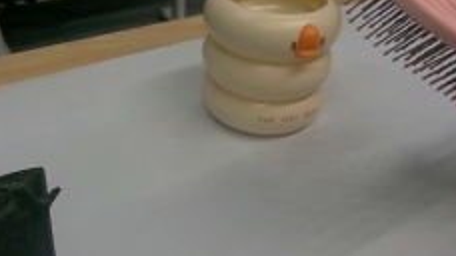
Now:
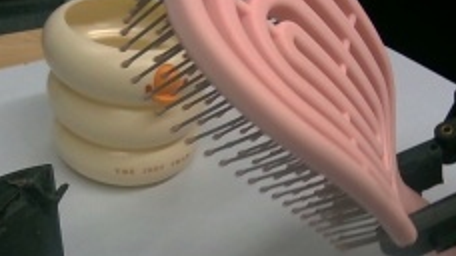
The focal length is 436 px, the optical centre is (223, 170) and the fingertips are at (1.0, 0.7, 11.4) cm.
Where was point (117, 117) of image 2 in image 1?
[263, 72]
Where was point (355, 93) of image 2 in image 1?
out of view
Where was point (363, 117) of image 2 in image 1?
out of view
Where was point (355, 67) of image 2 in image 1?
out of view
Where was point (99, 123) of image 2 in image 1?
[248, 78]
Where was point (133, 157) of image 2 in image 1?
[273, 108]
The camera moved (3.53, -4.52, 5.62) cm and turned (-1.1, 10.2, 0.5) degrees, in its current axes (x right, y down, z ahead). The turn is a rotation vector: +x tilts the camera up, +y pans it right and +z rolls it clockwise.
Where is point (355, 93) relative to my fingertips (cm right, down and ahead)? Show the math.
Match in image 1: out of view, so can't triangulate
Depth by eye ~ 13.1 cm
Right of the camera = (x - centre x) * depth / focal length = (355 - 223) * 13.1 / 436 = 4.0 cm
Down from the camera = (y - centre y) * depth / focal length = (93 - 170) * 13.1 / 436 = -2.3 cm
From the fingertips = (right, down, depth) - fingertips = (4.0, -2.3, 13.1) - (1.0, 0.7, 11.4) = (3.0, -3.0, 1.7) cm
Between the fingers? no
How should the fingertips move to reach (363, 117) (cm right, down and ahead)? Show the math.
Match in image 1: out of view, so can't triangulate
Depth by eye ~ 13.5 cm
Right of the camera = (x - centre x) * depth / focal length = (363 - 223) * 13.5 / 436 = 4.3 cm
Down from the camera = (y - centre y) * depth / focal length = (117 - 170) * 13.5 / 436 = -1.6 cm
From the fingertips = (right, down, depth) - fingertips = (4.3, -1.6, 13.5) - (1.0, 0.7, 11.4) = (3.3, -2.3, 2.1) cm
Between the fingers? no
